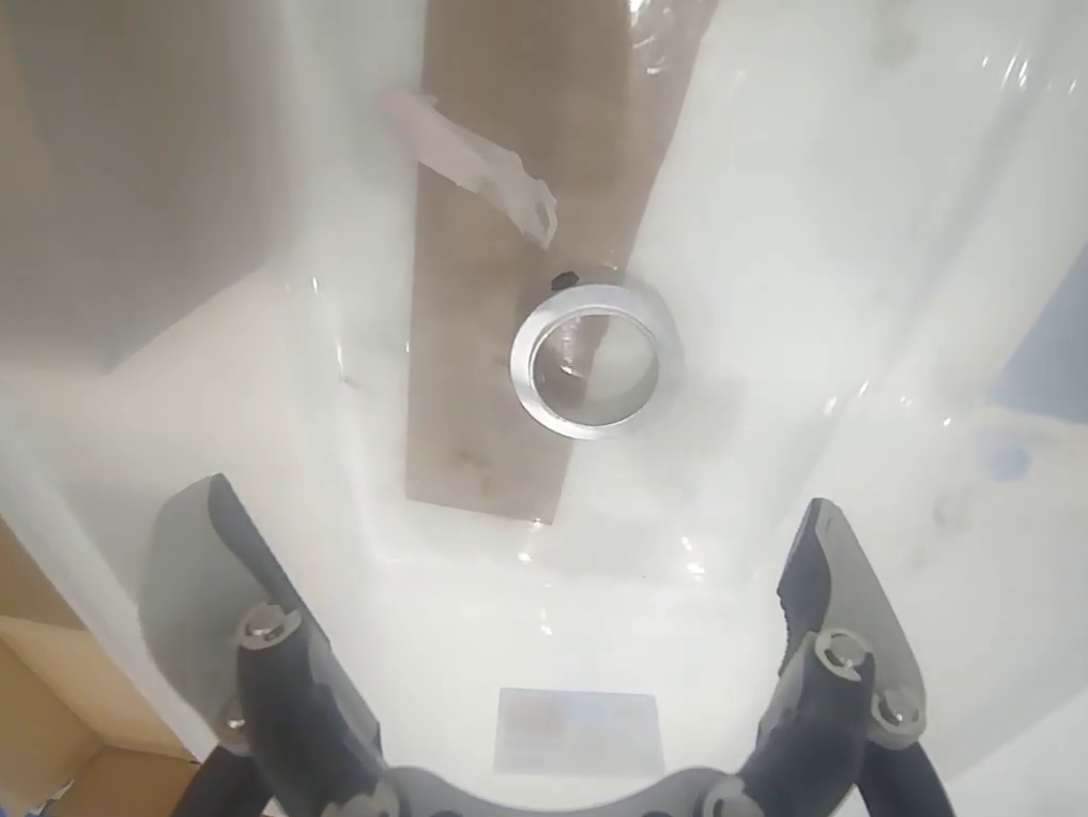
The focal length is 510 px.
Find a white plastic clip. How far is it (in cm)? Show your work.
Pixel: (475, 167)
Edge pixels: (385, 100), (556, 221)
Size in the image = sqrt((556 - 385)^2 + (221 - 100)^2) = 209 px
Real size ≈ 5.4 cm
Depth = focal length * real size / size in the image = 510 * 5.4 / 209 = 13.2 cm
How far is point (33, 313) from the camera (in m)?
0.09
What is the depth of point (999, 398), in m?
0.17
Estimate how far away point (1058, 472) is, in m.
0.18
